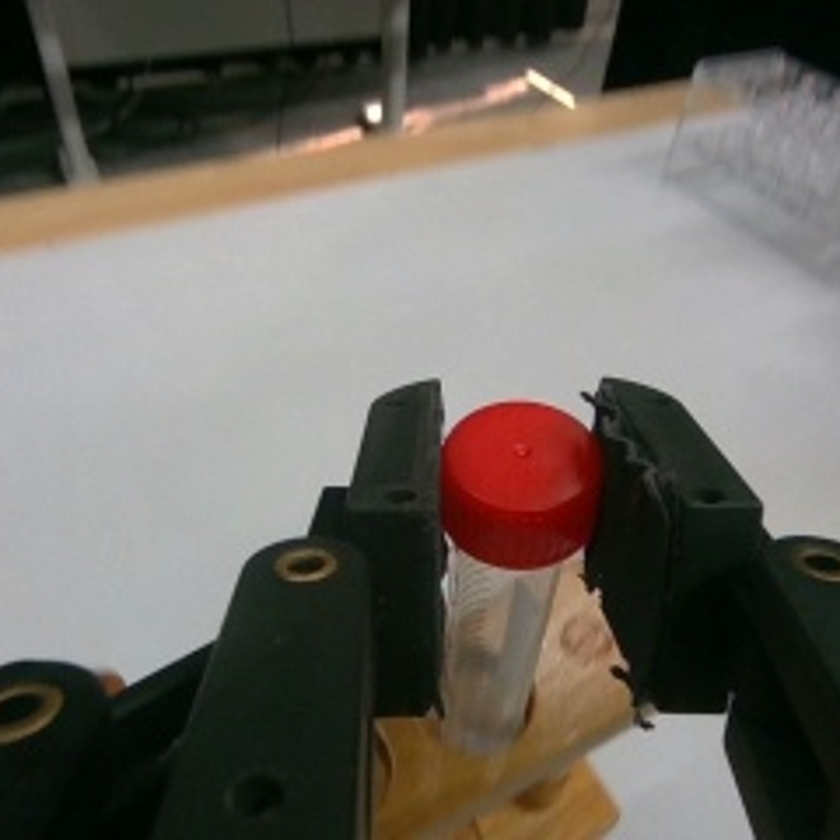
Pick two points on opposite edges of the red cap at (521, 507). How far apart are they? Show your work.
Physical size ≈ 2.0 cm
Edges: (521, 404), (521, 568)
Size in pixels = 568 − 404 = 164 px
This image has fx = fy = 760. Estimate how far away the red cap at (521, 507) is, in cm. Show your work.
Distance = focal length × physical size ÷ size in pixels = 760 × 2.0 ÷ 164 = 9.3 cm
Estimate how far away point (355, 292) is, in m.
0.383
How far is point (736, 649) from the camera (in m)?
0.076
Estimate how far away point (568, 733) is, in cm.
14.1
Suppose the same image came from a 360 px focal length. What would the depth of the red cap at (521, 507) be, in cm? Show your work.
Distance = focal length × physical size ÷ size in pixels = 360 × 2.0 ÷ 164 = 4.4 cm
